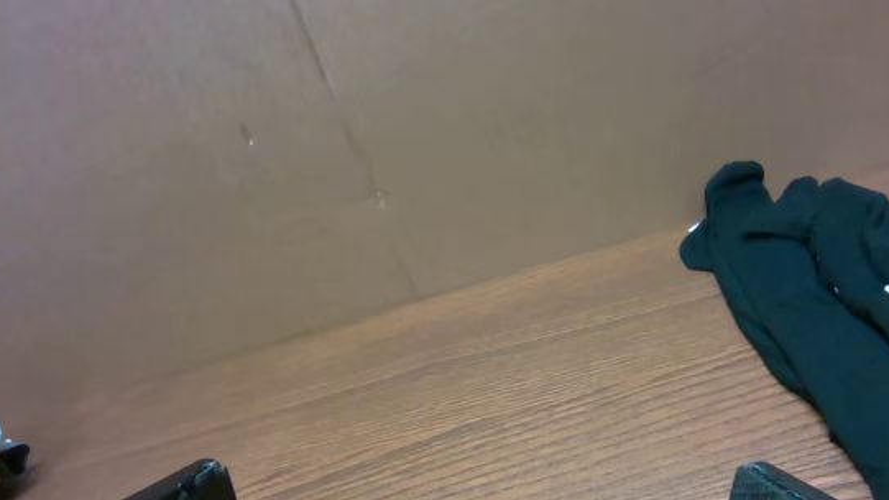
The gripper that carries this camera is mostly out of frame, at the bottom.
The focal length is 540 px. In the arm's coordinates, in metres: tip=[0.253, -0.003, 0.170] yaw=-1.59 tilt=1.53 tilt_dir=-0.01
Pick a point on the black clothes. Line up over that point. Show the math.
Black clothes: at (886, 326)
Going straight down, the gripper lands: below the image
Error right in the image ≈ 0.208 m
Error up in the image ≈ 0.210 m
Image right, in the arm's axes = (cos(yaw), sin(yaw)) = (cos(-1.59), sin(-1.59)) = (-0.019, -1.000)
Image up, in the arm's axes = (-sin(yaw), cos(yaw)) = (1.000, -0.019)
Move = error right · image right + error up · image up = 0.208 · (-0.019, -1.000) + 0.210 · (1.000, -0.019) = (0.206, -0.212) m
New position = tip + move = (0.253, -0.003) + (0.206, -0.212) = (0.459, -0.215) m
Distance to move = √(0.206² + (-0.212)²) = 0.296 m
Lined up already (within 0.02 m)? 0.296 ≥ 0.02, so no
